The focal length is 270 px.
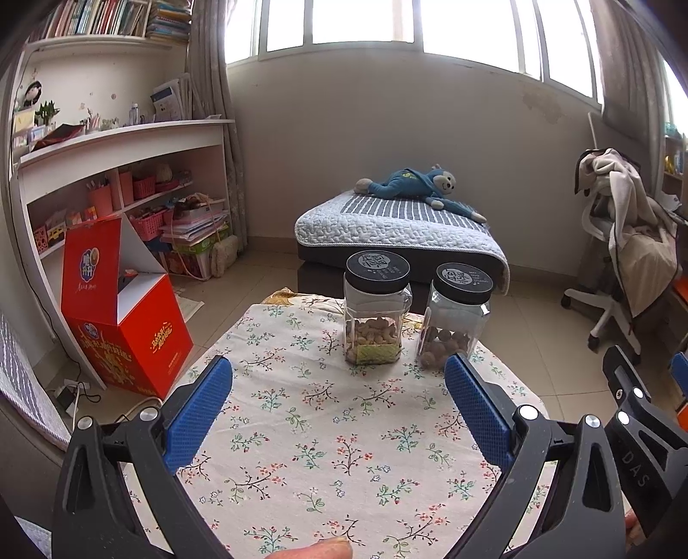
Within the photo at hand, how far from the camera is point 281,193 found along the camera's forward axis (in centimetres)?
126.0

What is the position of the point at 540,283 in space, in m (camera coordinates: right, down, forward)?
(1.103, -0.010, 1.144)

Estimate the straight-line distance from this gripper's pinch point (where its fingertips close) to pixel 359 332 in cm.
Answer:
26.4

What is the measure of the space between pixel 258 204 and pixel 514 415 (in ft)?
4.654

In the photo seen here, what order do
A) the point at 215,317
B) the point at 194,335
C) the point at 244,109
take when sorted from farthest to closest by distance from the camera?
1. the point at 244,109
2. the point at 215,317
3. the point at 194,335

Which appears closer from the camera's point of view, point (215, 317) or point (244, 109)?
point (215, 317)

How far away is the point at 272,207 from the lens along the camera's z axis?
4.286 feet

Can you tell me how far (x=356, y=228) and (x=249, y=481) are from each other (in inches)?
23.41

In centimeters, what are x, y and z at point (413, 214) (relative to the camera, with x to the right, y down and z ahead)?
(21.4, -20.1, 72.1)

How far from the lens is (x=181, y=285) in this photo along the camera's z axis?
1135mm

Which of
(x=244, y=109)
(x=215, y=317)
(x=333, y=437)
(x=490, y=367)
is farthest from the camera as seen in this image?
(x=244, y=109)

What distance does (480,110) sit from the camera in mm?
855

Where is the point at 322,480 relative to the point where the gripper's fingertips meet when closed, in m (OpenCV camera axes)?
(-0.019, 0.199, 0.124)

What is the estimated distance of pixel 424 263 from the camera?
2.064 ft

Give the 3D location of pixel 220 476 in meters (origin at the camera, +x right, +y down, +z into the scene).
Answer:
(-0.147, 0.239, 0.243)

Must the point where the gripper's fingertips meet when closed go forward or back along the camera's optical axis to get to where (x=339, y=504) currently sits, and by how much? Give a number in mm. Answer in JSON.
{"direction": "forward", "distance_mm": 96}

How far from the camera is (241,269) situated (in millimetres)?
1256

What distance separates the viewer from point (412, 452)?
0.284 meters

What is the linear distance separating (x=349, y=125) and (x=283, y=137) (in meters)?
0.323

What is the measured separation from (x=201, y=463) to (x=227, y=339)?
25.4cm

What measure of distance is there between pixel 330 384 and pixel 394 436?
0.417 ft

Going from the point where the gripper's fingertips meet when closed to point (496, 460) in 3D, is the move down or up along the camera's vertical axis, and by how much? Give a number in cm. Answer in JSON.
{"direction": "down", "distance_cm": 2.2}

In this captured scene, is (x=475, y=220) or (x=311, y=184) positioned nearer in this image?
(x=475, y=220)

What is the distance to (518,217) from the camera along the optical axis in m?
1.042

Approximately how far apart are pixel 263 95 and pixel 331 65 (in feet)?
1.180

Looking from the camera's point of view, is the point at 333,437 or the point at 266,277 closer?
the point at 333,437

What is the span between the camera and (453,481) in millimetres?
239
